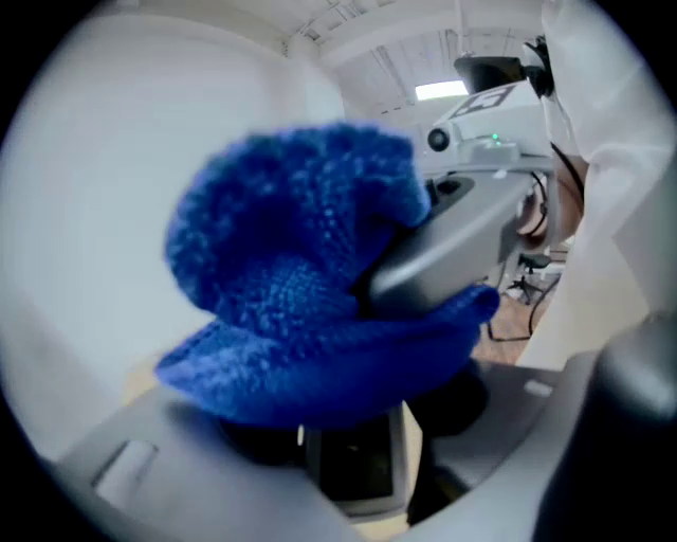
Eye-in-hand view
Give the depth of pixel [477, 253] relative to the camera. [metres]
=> ~0.058 metres
